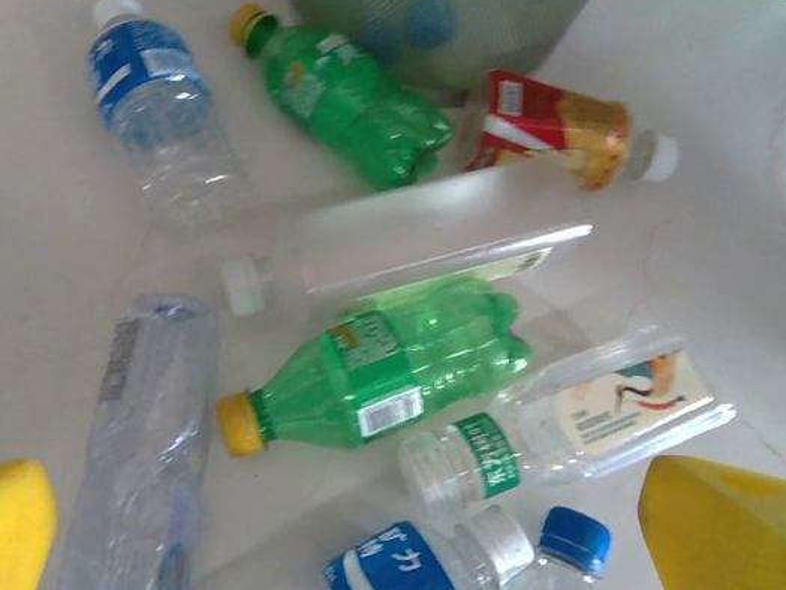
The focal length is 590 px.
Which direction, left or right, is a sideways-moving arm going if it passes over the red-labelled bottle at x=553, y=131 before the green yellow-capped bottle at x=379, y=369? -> Left
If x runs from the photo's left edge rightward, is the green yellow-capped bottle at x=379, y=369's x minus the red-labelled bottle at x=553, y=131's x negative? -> Yes
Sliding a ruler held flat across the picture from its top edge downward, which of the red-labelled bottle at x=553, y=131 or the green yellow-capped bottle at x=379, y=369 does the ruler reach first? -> The red-labelled bottle
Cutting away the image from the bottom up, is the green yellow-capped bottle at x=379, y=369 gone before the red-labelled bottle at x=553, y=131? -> Yes
